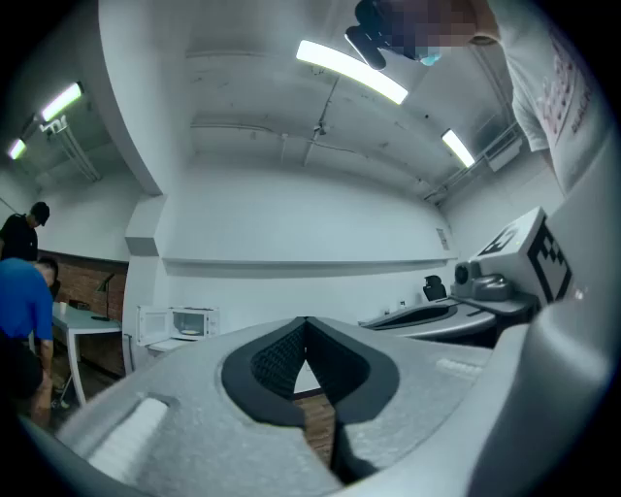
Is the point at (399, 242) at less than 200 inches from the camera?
Yes
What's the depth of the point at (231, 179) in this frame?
168.5 centimeters
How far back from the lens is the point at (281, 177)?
194.9 centimeters
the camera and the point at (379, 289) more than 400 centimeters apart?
No
